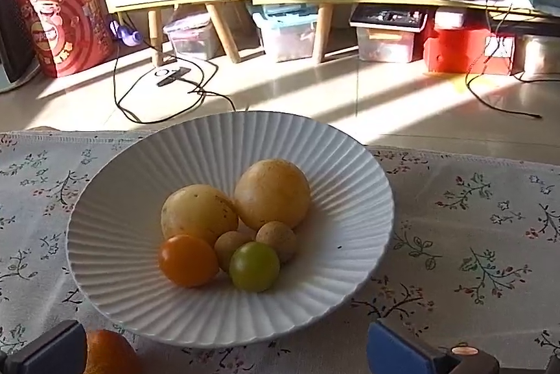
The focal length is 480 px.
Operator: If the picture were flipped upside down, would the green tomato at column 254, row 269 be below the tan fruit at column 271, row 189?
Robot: no
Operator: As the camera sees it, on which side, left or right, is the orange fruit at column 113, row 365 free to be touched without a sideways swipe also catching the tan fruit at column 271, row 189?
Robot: left
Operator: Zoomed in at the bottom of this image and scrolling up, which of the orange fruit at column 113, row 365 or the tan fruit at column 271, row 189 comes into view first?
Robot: the orange fruit
